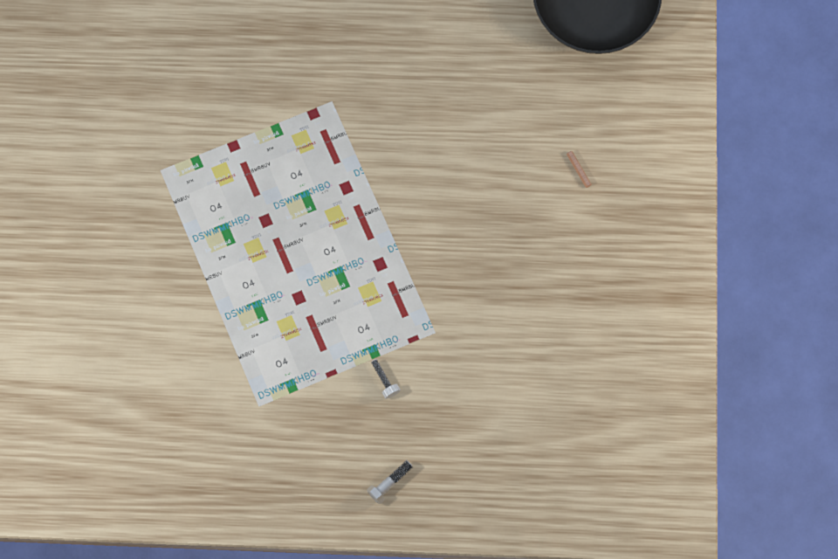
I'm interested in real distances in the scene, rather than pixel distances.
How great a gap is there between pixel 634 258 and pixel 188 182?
507 millimetres

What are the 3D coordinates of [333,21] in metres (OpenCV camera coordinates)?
(-0.099, -0.297, 2.369)

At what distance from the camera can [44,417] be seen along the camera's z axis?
2239mm

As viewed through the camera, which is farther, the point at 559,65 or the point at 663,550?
the point at 559,65

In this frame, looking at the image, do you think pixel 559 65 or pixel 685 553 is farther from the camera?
pixel 559 65

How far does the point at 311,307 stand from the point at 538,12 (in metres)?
0.42

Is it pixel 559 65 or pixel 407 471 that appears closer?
pixel 407 471

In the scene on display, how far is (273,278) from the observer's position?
2282 mm

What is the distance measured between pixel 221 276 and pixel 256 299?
4.7cm

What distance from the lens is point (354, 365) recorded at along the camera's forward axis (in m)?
2.25

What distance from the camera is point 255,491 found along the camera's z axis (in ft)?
7.27

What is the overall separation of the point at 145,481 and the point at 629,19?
759mm

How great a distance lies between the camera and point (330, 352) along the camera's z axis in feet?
7.41

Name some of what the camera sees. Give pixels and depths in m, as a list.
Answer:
- bolt (388, 482): 2.202 m

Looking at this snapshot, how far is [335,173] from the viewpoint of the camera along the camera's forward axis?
231.7 cm

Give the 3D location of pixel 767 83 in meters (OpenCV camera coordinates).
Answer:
(0.542, -0.305, 3.194)

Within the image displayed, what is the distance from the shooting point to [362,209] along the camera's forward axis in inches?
90.73

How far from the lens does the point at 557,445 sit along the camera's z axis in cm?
222.8
